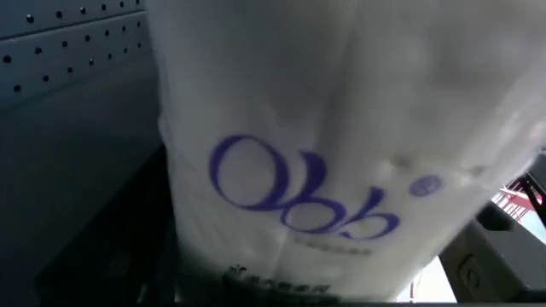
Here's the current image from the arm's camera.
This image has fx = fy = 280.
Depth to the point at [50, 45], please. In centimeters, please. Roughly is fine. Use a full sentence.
From the viewpoint of this photo, the point at [50, 45] is 24 cm away.
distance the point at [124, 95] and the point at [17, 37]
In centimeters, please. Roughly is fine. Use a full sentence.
The estimated distance from the point at [17, 37] to the point at [124, 95] is 8 cm.
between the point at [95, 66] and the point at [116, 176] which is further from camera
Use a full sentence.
Of the point at [95, 66] and the point at [116, 176], the camera is farther from the point at [95, 66].
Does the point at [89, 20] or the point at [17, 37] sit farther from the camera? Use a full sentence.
Between the point at [89, 20] and the point at [17, 37], the one lying at greater depth is the point at [89, 20].
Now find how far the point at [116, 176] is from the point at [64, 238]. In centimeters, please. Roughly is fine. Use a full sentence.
The point at [64, 238] and the point at [116, 176] sit about 5 cm from each other.
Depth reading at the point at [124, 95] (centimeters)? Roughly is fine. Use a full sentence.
From where the picture was taken, the point at [124, 95] is about 27 cm away.
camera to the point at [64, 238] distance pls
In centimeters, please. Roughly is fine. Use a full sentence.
In camera coordinates, the point at [64, 238] has a depth of 15 cm.
